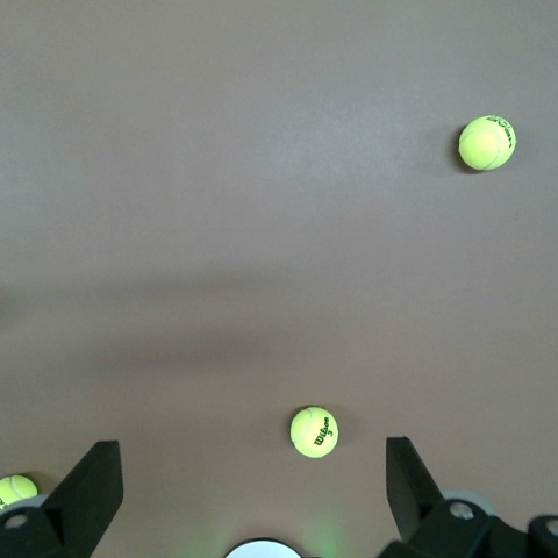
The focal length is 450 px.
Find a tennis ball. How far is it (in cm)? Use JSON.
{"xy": [486, 138], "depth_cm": 54.8}
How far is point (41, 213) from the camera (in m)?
0.624
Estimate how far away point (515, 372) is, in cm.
66.4
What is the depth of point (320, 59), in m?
0.587
